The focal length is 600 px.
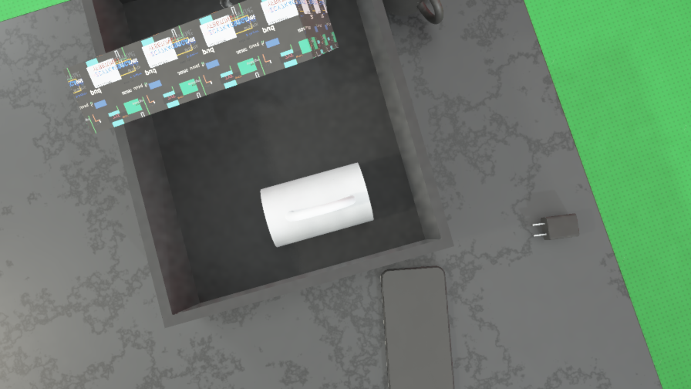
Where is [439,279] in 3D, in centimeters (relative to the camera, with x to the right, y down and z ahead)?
(11.1, 10.1, 71.3)

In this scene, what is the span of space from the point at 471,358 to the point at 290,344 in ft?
0.709

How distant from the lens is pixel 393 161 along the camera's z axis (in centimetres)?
72.9

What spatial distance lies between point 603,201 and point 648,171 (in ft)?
0.433

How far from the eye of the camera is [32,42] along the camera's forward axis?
74.1cm

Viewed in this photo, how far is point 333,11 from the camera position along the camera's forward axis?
0.743 meters

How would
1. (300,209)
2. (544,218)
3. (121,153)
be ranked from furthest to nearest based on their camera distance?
(544,218) → (300,209) → (121,153)

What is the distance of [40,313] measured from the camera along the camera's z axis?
2.346ft

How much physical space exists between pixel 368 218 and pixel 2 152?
45.2 cm

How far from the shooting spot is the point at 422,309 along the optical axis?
0.710 meters

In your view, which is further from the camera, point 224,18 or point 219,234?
point 219,234

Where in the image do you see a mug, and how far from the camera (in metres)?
(314, 194), 0.658 metres

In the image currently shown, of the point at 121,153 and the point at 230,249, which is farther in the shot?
the point at 230,249

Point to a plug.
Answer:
(559, 227)

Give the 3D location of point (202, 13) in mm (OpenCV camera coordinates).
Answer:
(-177, -223, 742)

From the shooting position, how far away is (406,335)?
2.322 ft

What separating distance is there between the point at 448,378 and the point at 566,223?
22.8 centimetres

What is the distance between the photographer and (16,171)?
0.728 meters

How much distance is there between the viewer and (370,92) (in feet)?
2.414

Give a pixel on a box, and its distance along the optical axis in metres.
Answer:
[199,59], 0.525 metres
